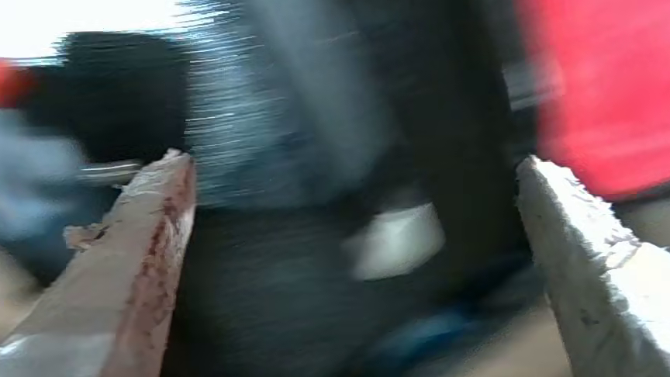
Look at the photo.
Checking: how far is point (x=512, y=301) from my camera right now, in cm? I'd estimate 25.1cm.
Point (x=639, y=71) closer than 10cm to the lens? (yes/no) No
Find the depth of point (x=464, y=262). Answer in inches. Maybe 9.6in.
